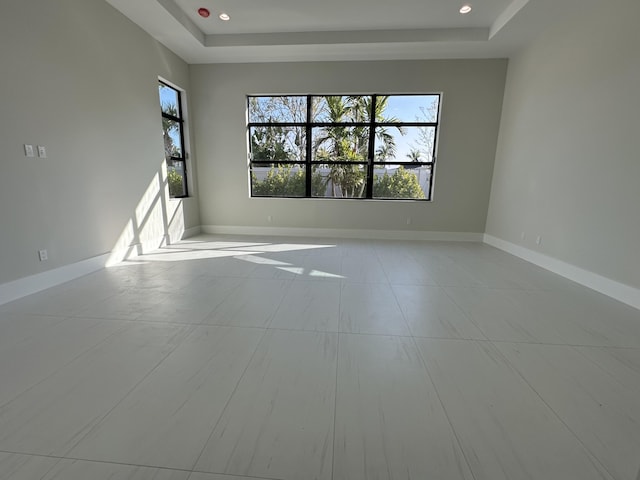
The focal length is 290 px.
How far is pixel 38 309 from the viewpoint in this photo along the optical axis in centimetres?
246

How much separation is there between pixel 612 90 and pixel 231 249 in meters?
5.09

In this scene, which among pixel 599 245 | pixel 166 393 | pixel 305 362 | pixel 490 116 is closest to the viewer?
pixel 166 393

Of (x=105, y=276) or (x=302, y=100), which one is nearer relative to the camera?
(x=105, y=276)

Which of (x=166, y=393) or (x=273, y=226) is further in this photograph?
(x=273, y=226)

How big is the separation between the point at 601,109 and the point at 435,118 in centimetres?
255

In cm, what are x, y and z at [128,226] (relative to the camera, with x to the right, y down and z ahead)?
(-270, -19, 405)

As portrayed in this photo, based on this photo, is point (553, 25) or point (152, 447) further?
point (553, 25)

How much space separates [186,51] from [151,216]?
2.88m

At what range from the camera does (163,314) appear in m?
2.42

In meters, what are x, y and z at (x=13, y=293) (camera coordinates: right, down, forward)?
(-2.80, 0.49, 2.63)

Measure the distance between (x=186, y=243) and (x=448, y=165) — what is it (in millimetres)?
4996

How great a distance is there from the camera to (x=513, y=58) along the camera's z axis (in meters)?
4.79

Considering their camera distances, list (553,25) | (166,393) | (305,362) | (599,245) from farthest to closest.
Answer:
(553,25) > (599,245) > (305,362) > (166,393)

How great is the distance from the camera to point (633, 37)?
279 centimetres

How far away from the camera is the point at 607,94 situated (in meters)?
3.05

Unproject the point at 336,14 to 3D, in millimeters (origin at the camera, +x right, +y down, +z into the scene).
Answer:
(230, -3145, 4008)

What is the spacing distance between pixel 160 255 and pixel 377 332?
355 cm

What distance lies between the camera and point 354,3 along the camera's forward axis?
12.3 feet

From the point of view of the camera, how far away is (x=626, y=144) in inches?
112

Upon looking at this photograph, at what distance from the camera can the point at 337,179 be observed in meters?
5.75

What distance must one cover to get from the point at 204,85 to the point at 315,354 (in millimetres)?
5603

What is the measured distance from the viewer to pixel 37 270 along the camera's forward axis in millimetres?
2848
